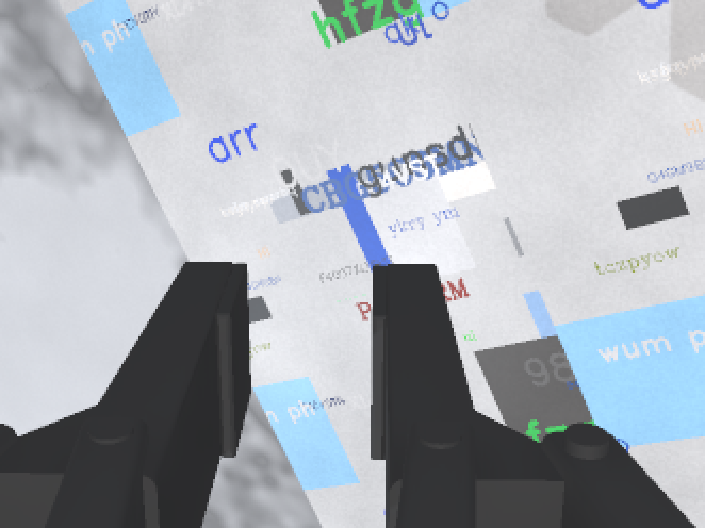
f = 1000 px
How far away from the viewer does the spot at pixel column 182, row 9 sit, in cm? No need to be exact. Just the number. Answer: 21
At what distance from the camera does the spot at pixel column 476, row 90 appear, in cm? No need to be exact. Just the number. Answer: 19
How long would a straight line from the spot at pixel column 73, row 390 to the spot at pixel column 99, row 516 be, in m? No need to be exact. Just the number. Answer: 0.19
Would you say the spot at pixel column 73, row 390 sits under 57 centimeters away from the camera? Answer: yes
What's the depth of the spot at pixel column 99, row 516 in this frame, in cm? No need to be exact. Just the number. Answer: 9
